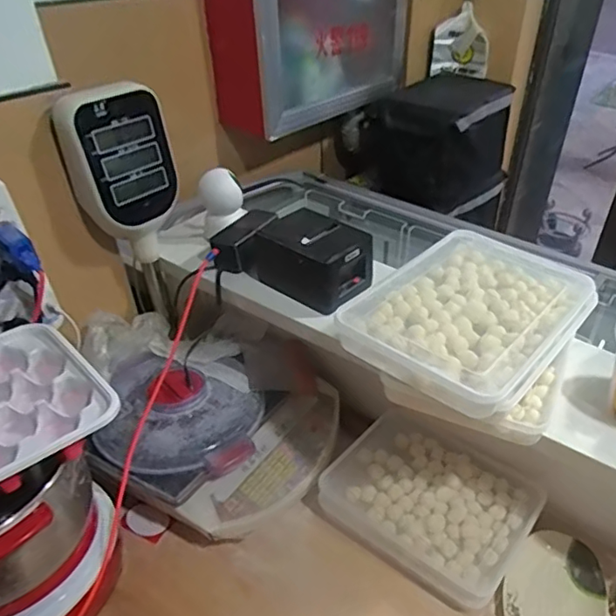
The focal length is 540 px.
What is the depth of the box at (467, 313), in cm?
67.0
